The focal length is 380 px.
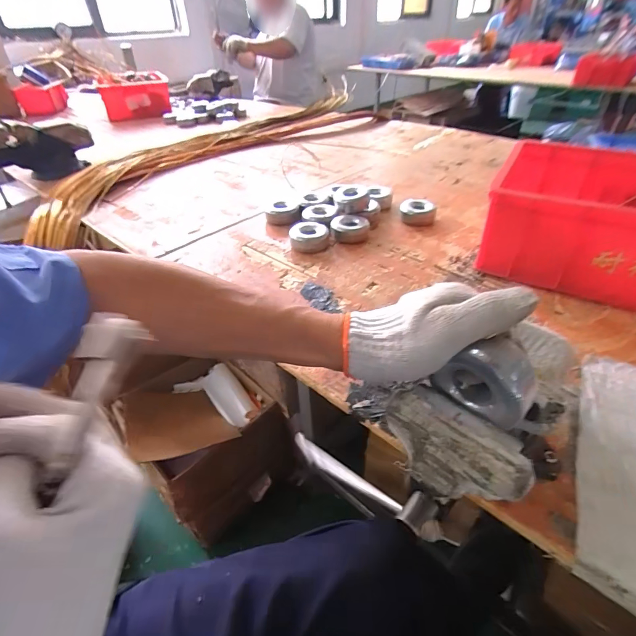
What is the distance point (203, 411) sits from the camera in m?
1.034

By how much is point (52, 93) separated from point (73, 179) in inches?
53.12

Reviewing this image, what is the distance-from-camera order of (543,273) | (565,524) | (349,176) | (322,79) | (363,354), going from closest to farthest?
(363,354)
(565,524)
(543,273)
(349,176)
(322,79)

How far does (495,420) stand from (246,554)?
0.357 meters

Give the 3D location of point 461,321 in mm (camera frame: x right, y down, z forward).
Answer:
(95, 2, 252)

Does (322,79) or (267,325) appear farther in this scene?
(322,79)

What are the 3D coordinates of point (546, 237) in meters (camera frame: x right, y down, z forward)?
(0.331, -0.117, 0.547)

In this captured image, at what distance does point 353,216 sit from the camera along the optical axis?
76.7 centimetres

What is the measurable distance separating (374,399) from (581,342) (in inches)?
11.57

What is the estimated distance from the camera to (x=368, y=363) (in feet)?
0.916

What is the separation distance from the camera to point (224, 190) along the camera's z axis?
3.323ft

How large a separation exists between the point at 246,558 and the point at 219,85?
2294 mm

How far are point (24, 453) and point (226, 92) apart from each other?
2285 millimetres

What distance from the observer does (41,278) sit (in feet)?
0.913

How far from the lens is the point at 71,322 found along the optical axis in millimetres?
279

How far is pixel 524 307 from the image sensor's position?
0.255 metres

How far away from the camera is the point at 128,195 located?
1001mm

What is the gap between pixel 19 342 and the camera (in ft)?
0.847

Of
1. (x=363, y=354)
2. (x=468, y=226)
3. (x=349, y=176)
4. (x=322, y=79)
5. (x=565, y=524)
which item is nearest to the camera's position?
(x=363, y=354)

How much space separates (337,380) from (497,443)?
0.241m

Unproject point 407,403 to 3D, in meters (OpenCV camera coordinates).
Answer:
(0.070, 0.066, 0.297)

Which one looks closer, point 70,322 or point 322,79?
point 70,322
